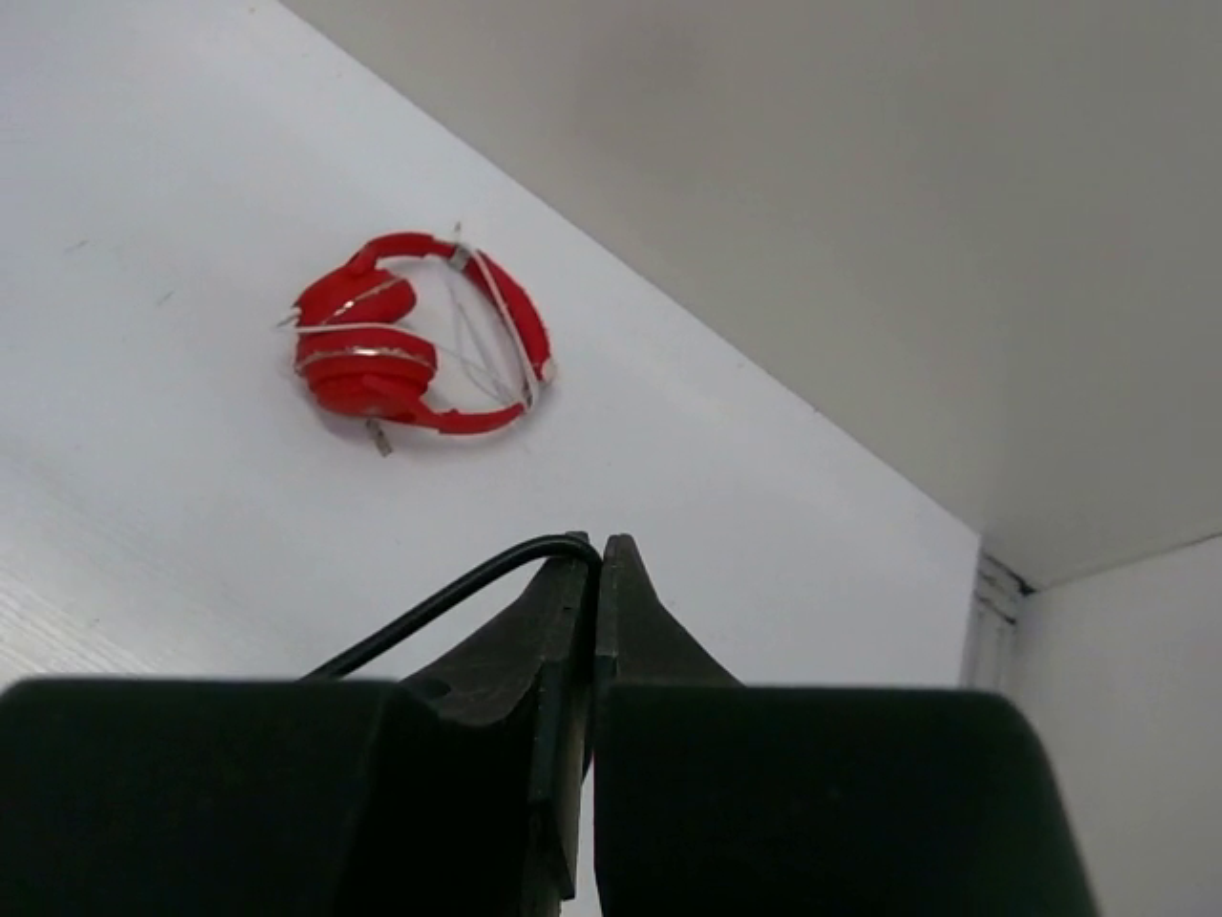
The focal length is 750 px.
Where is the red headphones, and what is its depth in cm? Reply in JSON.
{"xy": [363, 363], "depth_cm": 49.2}
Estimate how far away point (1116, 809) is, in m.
0.609
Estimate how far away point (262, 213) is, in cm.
58.3
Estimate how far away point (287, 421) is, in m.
0.524
